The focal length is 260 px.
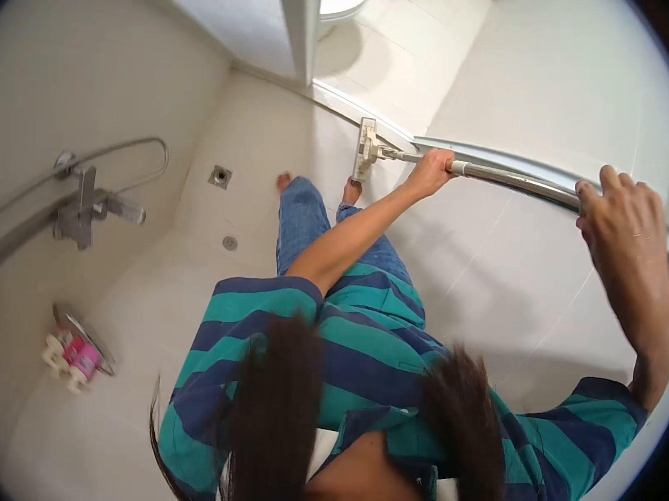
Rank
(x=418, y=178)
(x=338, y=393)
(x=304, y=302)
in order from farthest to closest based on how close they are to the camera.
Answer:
1. (x=418, y=178)
2. (x=304, y=302)
3. (x=338, y=393)

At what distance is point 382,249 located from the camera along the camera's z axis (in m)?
0.600

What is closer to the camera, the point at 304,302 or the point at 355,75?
the point at 304,302

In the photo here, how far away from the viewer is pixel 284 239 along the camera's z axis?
22.77 inches

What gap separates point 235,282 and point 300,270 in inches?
3.20

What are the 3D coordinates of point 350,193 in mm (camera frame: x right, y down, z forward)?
(72, -256, 1134)

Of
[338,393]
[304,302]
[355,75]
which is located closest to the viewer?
[338,393]

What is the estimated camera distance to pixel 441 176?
397mm

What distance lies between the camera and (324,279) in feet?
1.043

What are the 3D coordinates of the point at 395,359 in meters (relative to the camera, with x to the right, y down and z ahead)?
(0.057, 0.099, 0.214)

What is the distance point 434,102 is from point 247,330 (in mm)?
1194

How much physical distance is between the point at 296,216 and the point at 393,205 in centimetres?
28.0

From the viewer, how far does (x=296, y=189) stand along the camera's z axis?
0.673 meters

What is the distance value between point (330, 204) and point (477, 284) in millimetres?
835

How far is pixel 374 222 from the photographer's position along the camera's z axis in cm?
35.6

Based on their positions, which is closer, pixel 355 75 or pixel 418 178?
pixel 418 178

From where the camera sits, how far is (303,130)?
3.384ft

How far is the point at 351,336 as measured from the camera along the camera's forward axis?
0.226 m

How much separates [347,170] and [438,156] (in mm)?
770

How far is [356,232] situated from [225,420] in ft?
0.874

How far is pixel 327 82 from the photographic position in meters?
0.913

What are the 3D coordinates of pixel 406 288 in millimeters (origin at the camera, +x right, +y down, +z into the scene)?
(134, 70, 463)

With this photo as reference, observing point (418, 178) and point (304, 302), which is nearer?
point (304, 302)
